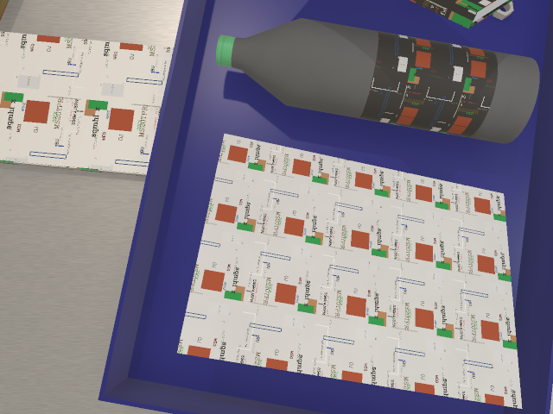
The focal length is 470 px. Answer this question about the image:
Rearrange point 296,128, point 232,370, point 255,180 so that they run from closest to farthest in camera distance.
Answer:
point 255,180
point 232,370
point 296,128

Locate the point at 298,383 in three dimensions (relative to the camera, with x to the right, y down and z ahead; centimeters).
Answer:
(2.3, 18.5, 49.5)

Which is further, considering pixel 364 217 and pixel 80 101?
pixel 80 101

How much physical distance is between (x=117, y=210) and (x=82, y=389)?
7.48 inches

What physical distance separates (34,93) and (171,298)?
271 mm

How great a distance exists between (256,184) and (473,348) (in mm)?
245

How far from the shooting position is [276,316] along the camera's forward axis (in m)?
0.401

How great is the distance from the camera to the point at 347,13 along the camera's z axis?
1.792 feet

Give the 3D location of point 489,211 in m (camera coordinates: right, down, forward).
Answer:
(0.218, 0.005, 0.485)

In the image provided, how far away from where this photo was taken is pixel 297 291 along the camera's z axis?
0.413 m

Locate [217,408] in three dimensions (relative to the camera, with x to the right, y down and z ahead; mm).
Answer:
(-56, 190, 446)

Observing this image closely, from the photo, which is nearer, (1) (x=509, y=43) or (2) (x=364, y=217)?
(2) (x=364, y=217)

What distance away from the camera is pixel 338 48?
17.64 inches

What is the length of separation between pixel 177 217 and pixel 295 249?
15.4 centimetres

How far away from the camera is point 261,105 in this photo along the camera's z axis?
53.1cm

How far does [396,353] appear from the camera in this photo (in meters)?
0.407

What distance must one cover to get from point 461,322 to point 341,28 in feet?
0.983

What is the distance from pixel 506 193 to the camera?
1.714 ft

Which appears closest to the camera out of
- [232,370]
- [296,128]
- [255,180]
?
[255,180]

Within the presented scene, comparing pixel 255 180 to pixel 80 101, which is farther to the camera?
pixel 80 101

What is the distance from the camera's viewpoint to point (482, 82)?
0.446 meters

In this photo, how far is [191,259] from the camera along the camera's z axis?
1.673 ft

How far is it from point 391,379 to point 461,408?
0.152m
